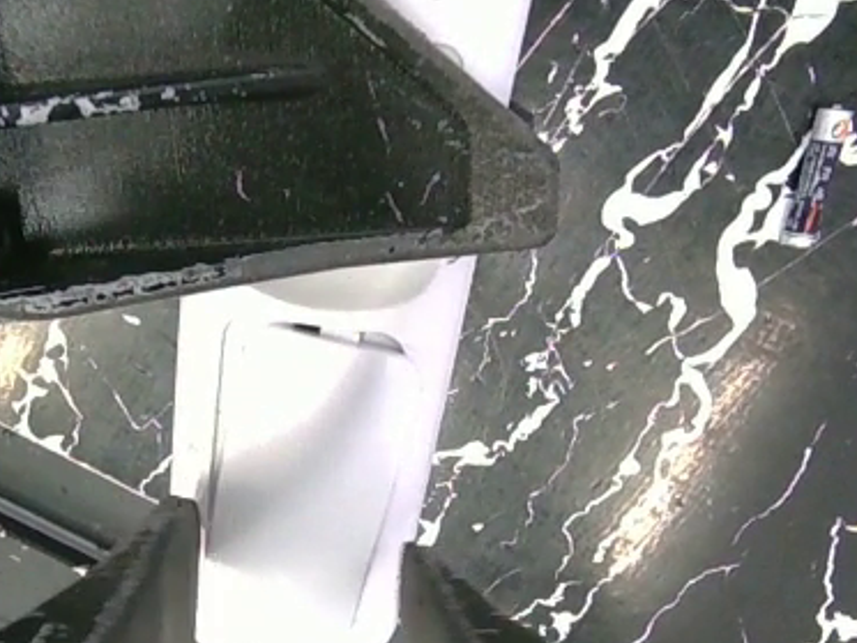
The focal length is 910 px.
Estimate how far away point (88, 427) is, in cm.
35.0
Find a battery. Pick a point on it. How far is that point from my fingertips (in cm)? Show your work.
Where the fingertips would meet: pixel (295, 570), depth: about 14.9 cm
Battery: pixel (800, 229), depth: about 28.9 cm
Forward = object depth - fingertip depth = 28.9 - 14.9 = 14.0 cm
Right of the fingertips: about 16.2 cm
Down from the fingertips: about -9.1 cm
Straight-line distance = sqrt(forward^2 + right^2 + down^2) = sqrt(14.0^2 + 16.2^2 + (-9.1)^2) = 23.3 cm
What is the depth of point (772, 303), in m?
0.304
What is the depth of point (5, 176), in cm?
11.3
